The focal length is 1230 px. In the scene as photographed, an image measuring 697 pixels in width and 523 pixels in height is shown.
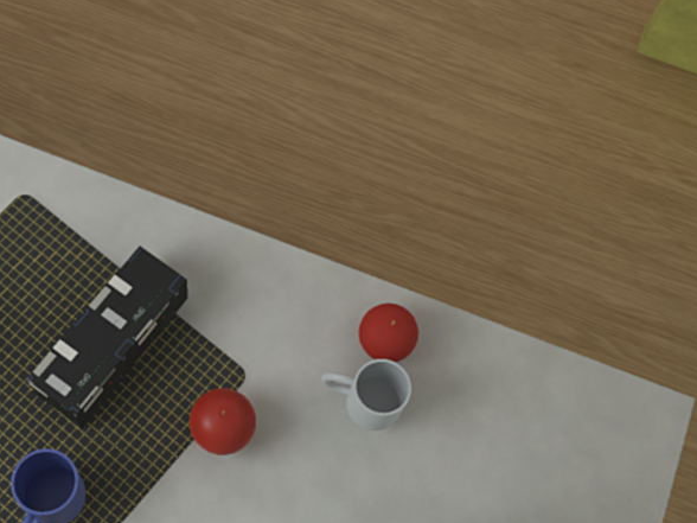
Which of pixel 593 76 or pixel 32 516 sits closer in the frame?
pixel 32 516

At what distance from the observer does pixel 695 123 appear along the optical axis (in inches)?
94.04

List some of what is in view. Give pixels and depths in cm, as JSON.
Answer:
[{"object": "mug", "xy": [375, 391], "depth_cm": 149.8}]

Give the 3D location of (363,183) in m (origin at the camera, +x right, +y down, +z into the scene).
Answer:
(0.027, -0.145, 2.271)

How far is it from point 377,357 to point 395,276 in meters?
0.74

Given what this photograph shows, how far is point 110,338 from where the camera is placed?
1.42 m

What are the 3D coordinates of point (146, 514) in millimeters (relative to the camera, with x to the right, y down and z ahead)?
(-235, 294, 1421)

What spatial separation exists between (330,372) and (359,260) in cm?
78.7

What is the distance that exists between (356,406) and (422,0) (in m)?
1.21

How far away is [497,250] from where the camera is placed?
2251 millimetres

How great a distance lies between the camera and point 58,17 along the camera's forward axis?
7.634ft

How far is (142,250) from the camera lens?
1.46 m

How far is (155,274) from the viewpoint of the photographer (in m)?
1.45

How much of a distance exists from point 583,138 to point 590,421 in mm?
951

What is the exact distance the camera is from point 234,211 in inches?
87.54

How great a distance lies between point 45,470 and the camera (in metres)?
1.42
